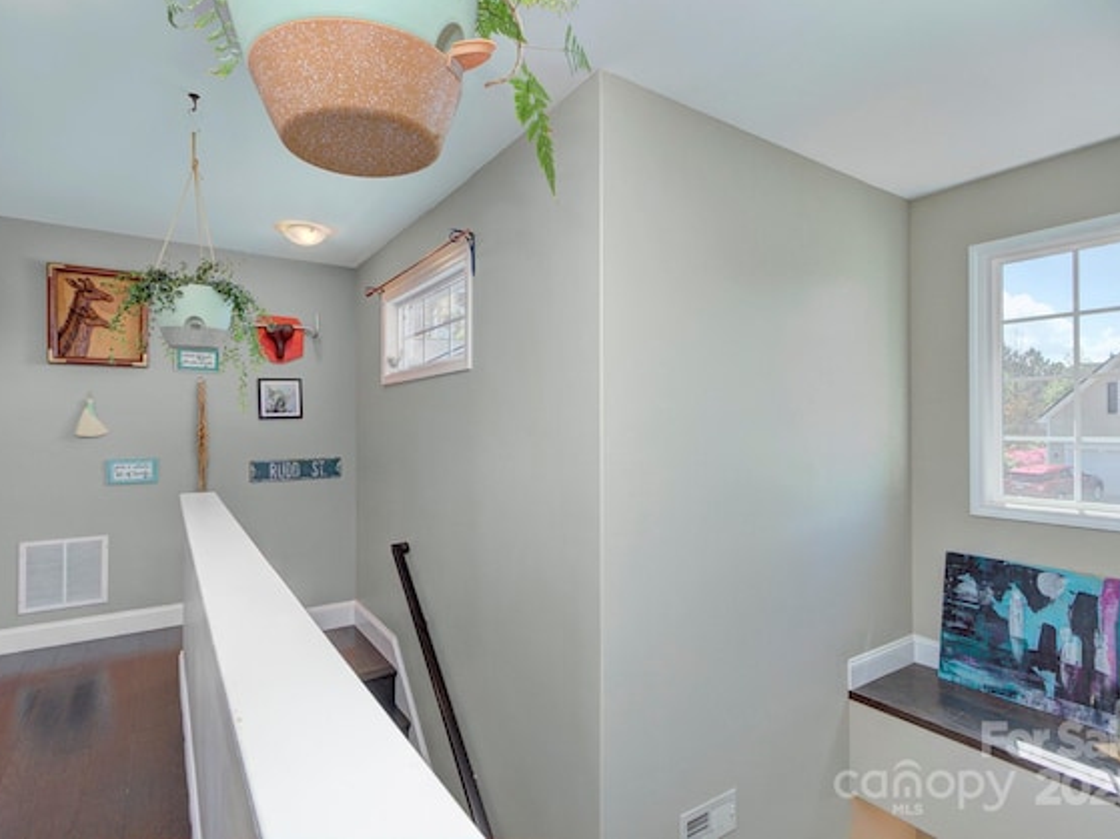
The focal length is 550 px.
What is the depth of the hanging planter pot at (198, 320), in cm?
209.2
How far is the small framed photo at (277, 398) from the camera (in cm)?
369.3
